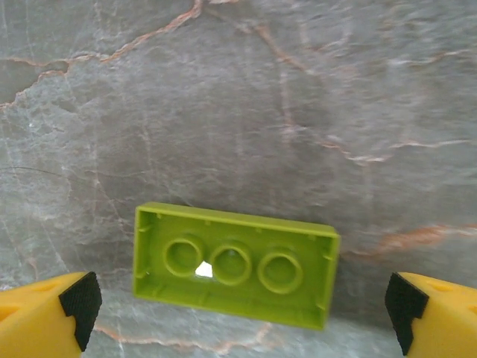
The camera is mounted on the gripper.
### Planning a pinch grasp: is the green container narrower than the 8 cm finger gap?
A) Yes B) No
A

### depth from camera for the green container
A) 2.5 cm B) 4.8 cm C) 18.3 cm D) 9.4 cm
D

### Compute the real length of the green container.
A) 64.3 cm B) 29.7 cm C) 6.4 cm D) 13.8 cm
C

